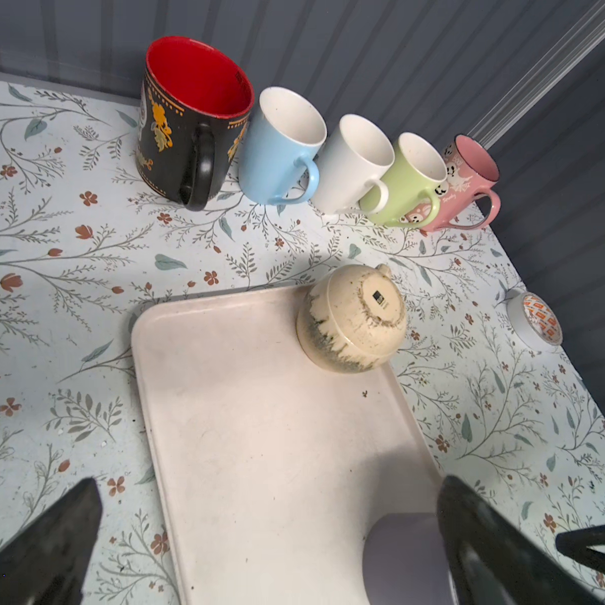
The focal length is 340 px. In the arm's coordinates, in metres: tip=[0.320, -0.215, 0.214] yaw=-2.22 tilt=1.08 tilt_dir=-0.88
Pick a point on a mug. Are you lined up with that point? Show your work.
Mug: at (402, 555)
Where the gripper would land, going straight down: (164, 516)
Gap right in the image ≈ 0.175 m
Gap up in the image ≈ -0.024 m
Image right, in the arm's axes = (cos(yaw), sin(yaw)) = (cos(-2.22), sin(-2.22)) = (-0.605, -0.797)
Image up, in the arm's axes = (-sin(yaw), cos(yaw)) = (0.797, -0.605)
Move = gap right × image right + gap up × image up = 0.175 × (-0.605, -0.797) + (-0.024) × (0.797, -0.605) = (-0.125, -0.125) m
Goal = tip + move = (0.320, -0.215) + (-0.125, -0.125) = (0.195, -0.340) m
Distance to move = √((-0.125)² + (-0.125)²) = 0.177 m
Lined up (within 0.02 m)? 0.177 ≥ 0.02, so no
